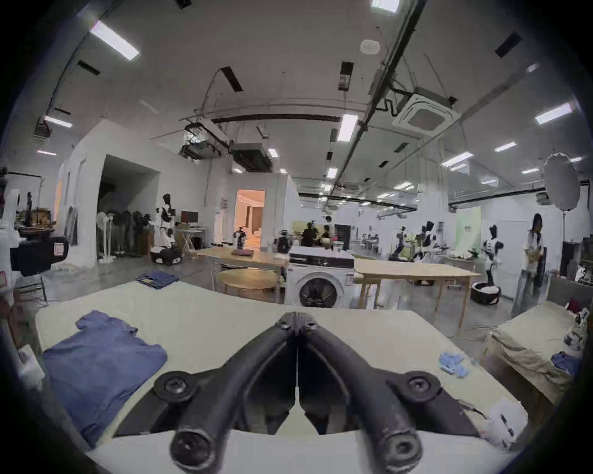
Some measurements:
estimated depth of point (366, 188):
7.3 m
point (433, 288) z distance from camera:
3.2 m
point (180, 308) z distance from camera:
0.8 m
